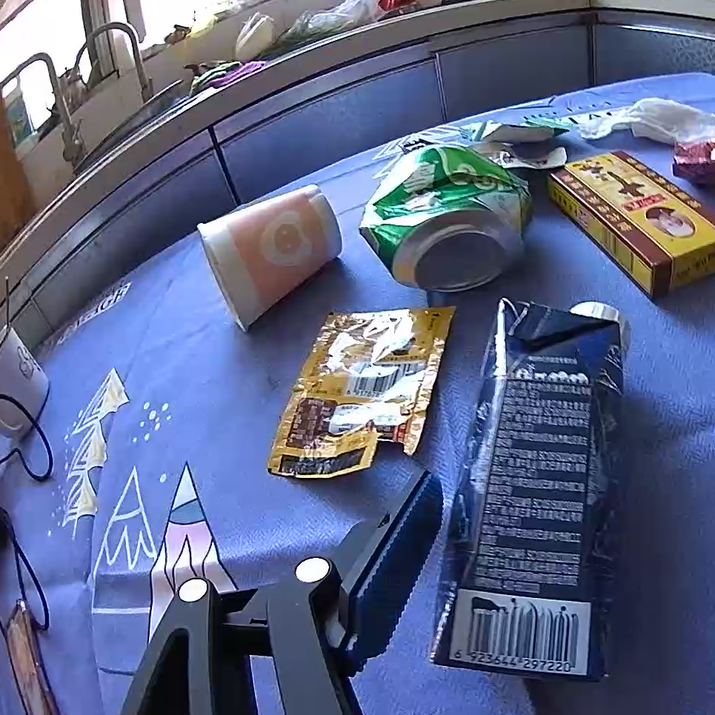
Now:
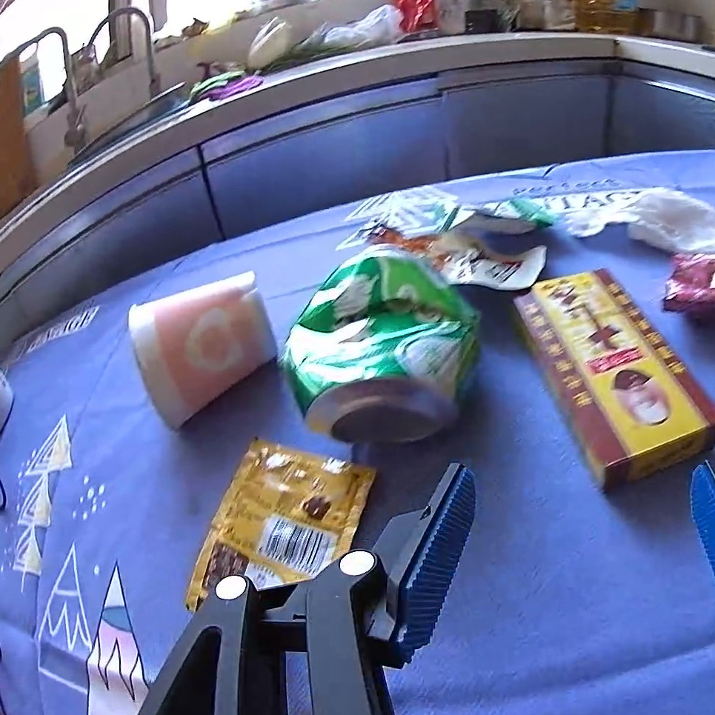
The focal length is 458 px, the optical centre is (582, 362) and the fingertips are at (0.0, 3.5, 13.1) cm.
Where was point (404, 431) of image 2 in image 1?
[475, 272]
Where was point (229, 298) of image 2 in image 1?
[298, 202]
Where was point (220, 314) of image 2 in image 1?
[291, 214]
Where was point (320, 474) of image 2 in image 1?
[400, 320]
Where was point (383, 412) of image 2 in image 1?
[465, 241]
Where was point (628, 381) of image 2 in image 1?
[657, 213]
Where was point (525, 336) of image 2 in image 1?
[564, 201]
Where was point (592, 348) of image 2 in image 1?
[623, 196]
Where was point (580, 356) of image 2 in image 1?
[615, 201]
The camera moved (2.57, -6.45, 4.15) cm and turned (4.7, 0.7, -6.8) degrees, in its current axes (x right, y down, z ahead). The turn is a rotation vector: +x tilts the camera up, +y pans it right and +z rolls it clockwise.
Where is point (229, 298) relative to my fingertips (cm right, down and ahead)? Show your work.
Same point in image 1: (298, 202)
Lens distortion: too large to triangulate
Depth by eye ≈ 19.2 cm
Right of the camera ≈ -19.2 cm
Down from the camera ≈ -3.5 cm
Offset = (right, down, depth) - fingertips = (-19.2, -3.5, 19.2) - (0.0, 3.5, 13.1) = (-19.2, -7.0, 6.1) cm
Is that point where the fingertips would close? no
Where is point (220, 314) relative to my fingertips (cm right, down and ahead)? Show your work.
Same point in image 1: (291, 214)
Lens distortion: too large to triangulate
Depth by eye ≈ 18.7 cm
Right of the camera ≈ -19.4 cm
Down from the camera ≈ -2.6 cm
Offset = (right, down, depth) - fingertips = (-19.4, -2.6, 18.7) - (0.0, 3.5, 13.1) = (-19.4, -6.1, 5.6) cm
Is that point where the fingertips would close? no
